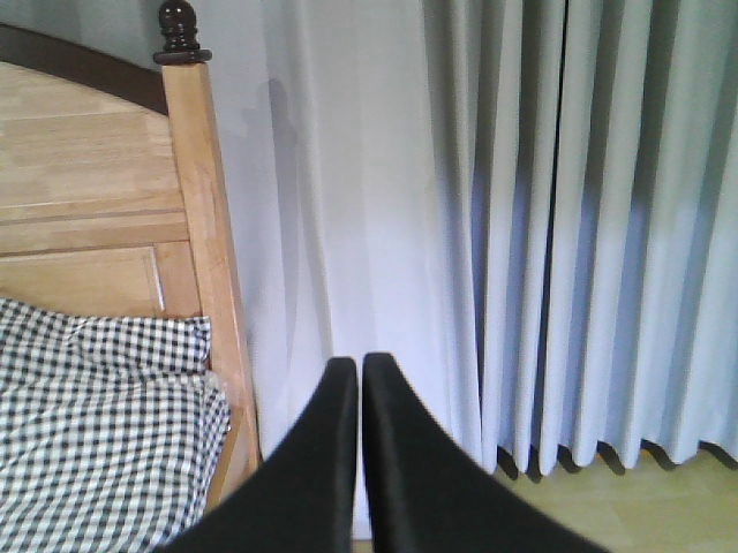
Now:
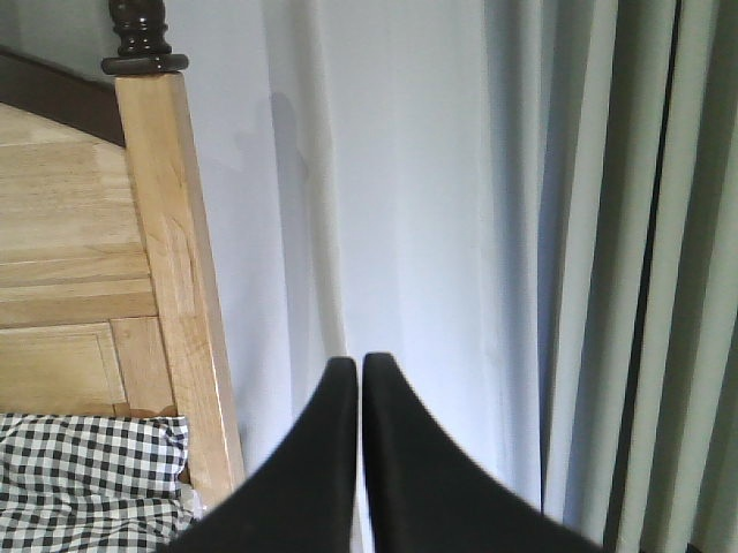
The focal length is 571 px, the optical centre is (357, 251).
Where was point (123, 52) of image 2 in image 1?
[168, 48]
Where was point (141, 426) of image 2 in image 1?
[176, 324]
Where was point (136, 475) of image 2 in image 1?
[173, 357]
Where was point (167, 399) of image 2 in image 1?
[196, 302]
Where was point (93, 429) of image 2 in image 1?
[141, 325]
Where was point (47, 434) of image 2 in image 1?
[107, 328]
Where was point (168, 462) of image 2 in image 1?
[196, 349]
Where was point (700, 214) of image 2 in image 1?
[592, 172]
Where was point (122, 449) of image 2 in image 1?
[163, 339]
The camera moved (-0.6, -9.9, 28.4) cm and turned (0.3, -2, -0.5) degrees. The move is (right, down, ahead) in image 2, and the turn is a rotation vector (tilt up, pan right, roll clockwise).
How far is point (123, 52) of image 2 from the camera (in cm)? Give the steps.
Same point in image 1: (168, 48)
Lens distortion: small
Corrected for the turn = (168, 48) rotated by (-0.3, 2, 0.5) degrees = (192, 52)
Shift in x = 192 - 123 = 69 px
Pixels from centre = 192 - 357 = -165 px
Depth = (focal length · move right - pixels from centre · move ahead) / shift = (571 · (-0.6) - (-165) · 28.4) / 69 = (-342.6 - (-4686)) / 69 = 4343.4 / 69 = 62.9 cm
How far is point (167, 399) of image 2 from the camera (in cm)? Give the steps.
Same point in image 1: (196, 302)
Lens distortion: small
Corrected for the turn = (196, 302) rotated by (-0.3, 2, 0.5) degrees = (217, 303)
Shift in y = 303 - 399 = -96 px
Pixels from centre = 303 - 251 = 52 px
Depth = (focal length · move down - pixels from centre · move ahead) / shift = (571 · (-9.9) - 52 · 28.4) / (-96) = (-5652.9 - 1476.8) / (-96) = -7129.7 / (-96) = 74.3 cm
